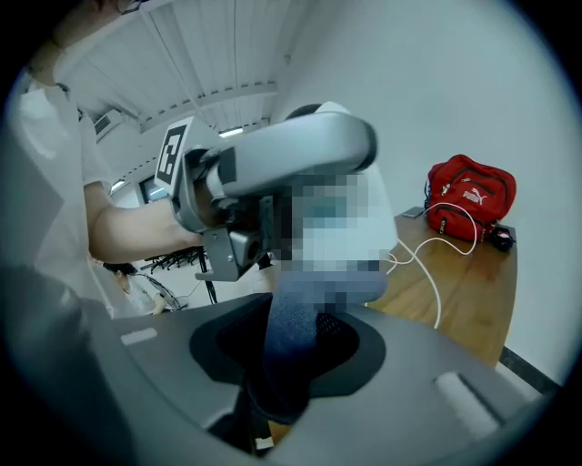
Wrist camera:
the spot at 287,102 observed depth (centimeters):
177
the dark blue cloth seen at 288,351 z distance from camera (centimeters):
6
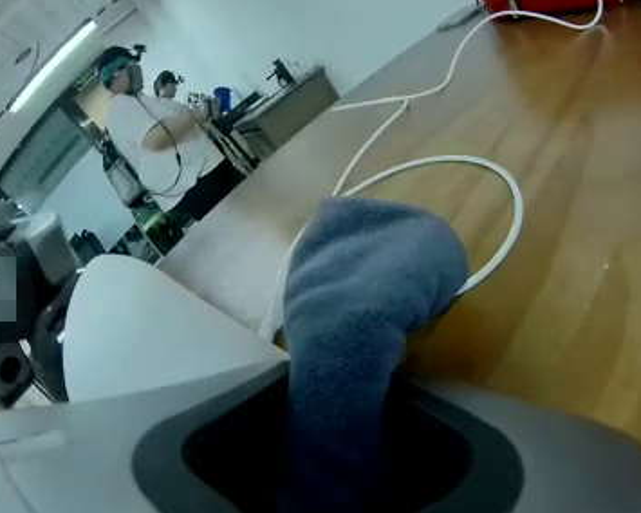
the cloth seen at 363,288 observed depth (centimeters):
10
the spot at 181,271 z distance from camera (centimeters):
38
